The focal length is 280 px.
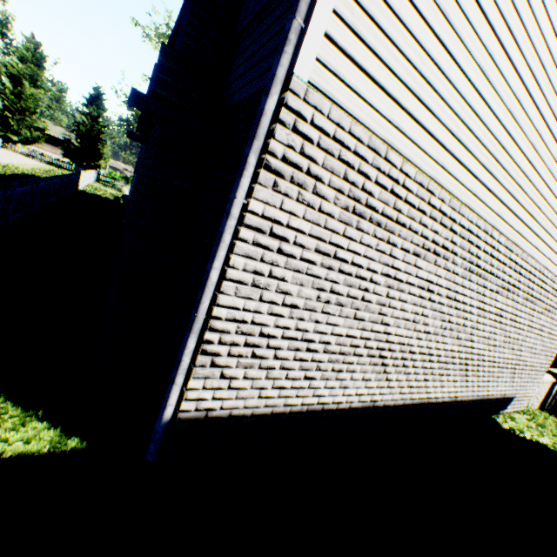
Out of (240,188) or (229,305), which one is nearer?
(240,188)

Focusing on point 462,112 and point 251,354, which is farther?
point 462,112

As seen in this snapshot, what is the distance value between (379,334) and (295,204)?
84.5 inches

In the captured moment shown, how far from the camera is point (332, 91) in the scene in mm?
2221

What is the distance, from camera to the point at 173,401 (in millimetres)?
2502

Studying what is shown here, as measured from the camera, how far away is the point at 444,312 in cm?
418

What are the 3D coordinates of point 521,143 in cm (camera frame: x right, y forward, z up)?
(324, 371, 180)

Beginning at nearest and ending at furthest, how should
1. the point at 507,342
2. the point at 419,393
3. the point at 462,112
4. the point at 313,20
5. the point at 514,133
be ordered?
the point at 313,20 < the point at 462,112 < the point at 514,133 < the point at 419,393 < the point at 507,342

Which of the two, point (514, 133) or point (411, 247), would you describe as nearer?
point (411, 247)

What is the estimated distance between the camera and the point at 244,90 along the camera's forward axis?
9.52 feet

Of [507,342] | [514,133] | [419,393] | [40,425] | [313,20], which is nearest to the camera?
[313,20]

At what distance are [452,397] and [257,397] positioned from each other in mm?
4472

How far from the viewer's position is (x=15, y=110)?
1353 inches

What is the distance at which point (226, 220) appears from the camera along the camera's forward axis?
7.26 feet

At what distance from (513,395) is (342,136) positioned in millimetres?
8453

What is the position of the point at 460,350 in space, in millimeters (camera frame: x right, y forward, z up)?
(3184, 4863, -1254)

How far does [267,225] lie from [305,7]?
155cm

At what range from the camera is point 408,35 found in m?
2.38

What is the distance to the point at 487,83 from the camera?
3033 mm

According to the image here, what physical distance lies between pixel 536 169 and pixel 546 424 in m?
7.72

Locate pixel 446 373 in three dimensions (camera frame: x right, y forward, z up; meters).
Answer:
(2.96, 4.90, -1.68)

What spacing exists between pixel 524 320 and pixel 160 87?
7587 mm

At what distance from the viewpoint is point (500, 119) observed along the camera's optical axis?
334cm
